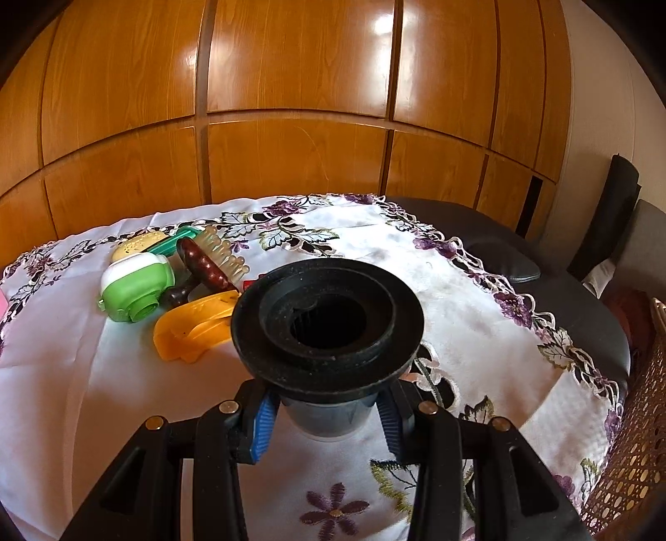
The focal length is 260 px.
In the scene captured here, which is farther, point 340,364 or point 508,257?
point 508,257

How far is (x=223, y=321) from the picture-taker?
0.155 meters

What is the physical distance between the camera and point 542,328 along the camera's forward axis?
19.2cm

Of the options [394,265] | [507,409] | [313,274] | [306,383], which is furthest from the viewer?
[394,265]

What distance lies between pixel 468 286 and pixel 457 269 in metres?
0.037

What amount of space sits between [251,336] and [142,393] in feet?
0.352

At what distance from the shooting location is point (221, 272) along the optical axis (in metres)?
0.171

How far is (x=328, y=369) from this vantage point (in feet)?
0.230

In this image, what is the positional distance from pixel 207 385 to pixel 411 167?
614 mm

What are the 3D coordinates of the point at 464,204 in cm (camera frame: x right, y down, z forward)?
(42.9, -27.0, 68.5)

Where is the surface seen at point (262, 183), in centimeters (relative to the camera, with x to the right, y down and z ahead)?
(-12.7, -21.1, 46.0)

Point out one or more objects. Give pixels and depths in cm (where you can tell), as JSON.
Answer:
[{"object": "embroidered white tablecloth", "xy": [479, 333], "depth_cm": 18.5}, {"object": "wicker basket", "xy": [633, 450]}, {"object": "brown brush", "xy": [210, 262], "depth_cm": 16.5}, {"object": "broad round flange", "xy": [328, 328], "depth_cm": 9.9}, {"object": "orange scoop", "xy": [194, 331], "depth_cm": 14.1}]

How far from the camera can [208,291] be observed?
0.629 feet

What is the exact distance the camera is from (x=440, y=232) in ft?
1.181

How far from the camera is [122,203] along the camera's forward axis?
35.7 cm

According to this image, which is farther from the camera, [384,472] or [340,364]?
[384,472]

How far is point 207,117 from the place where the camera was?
0.343 m

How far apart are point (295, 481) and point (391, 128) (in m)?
0.612
